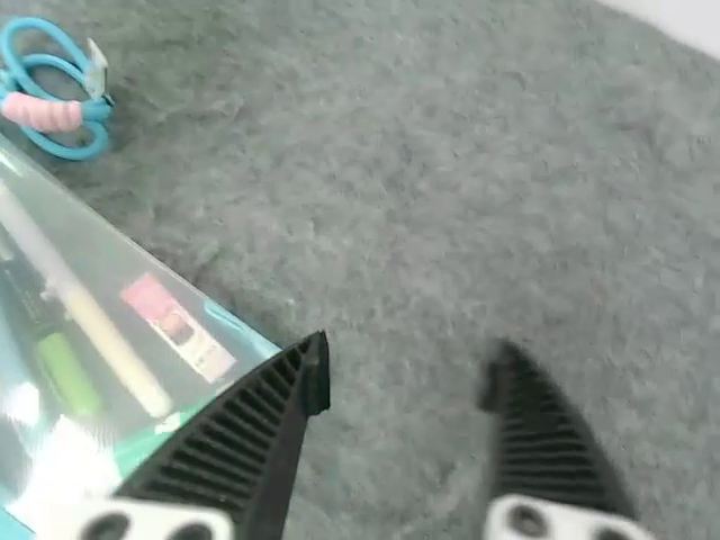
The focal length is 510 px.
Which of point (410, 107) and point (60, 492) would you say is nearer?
point (60, 492)

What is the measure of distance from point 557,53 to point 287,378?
0.308 m

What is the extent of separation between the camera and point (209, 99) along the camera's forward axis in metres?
0.289

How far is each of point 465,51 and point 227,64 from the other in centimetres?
14.7

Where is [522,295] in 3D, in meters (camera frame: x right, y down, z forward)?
(0.093, 0.017, 0.282)

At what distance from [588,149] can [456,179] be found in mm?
90

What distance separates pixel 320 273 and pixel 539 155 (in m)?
0.153

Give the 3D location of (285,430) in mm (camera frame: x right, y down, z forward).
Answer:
(-14, 32, 100)

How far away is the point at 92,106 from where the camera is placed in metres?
0.252

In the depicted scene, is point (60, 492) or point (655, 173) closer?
point (60, 492)

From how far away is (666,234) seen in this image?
1.009ft

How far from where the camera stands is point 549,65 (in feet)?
1.081

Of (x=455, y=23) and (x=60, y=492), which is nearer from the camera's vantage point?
(x=60, y=492)

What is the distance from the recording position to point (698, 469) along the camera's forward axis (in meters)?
0.267

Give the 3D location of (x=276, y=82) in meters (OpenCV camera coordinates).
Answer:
(-0.046, -0.106, 0.297)

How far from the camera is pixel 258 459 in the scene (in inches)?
3.54

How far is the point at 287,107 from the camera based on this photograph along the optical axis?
11.56 inches

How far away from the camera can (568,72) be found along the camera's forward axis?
13.01 inches

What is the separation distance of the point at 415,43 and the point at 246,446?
0.949 feet

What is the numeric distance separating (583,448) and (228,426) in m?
0.065

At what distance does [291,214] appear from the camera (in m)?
0.276
